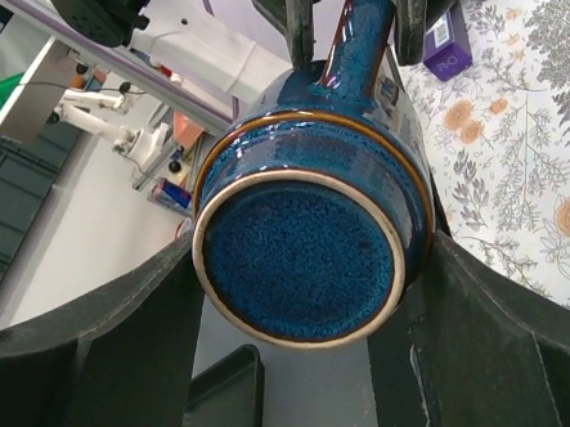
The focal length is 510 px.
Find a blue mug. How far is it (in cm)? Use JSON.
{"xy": [313, 202], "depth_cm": 10.9}
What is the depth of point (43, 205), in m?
2.483
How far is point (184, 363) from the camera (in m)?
0.117
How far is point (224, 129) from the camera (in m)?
0.960
